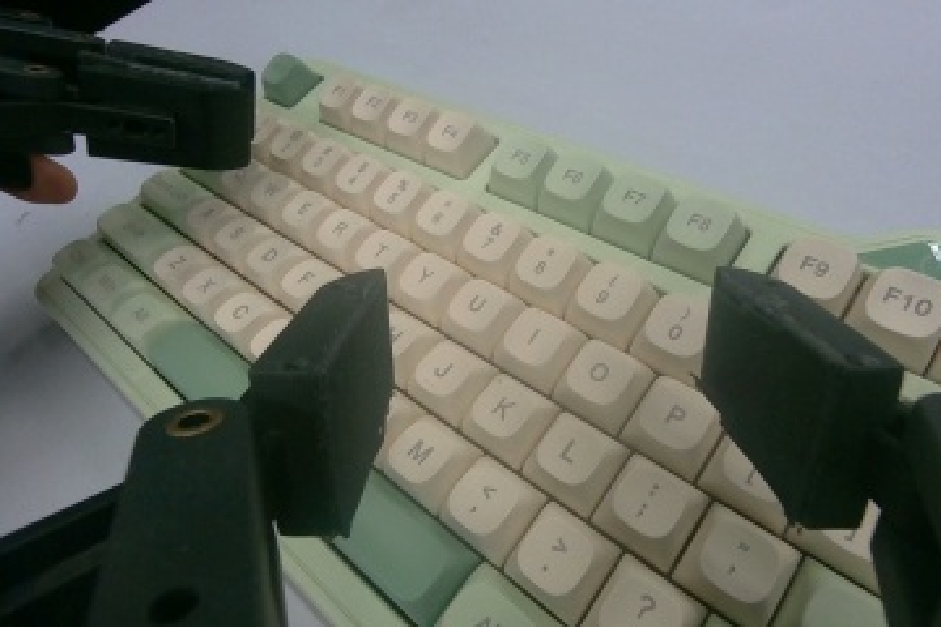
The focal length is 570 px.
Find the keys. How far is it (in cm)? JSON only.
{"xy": [571, 364], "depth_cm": 13.3}
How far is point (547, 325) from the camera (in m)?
0.140
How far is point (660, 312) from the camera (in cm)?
13.2
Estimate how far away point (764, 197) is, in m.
0.193
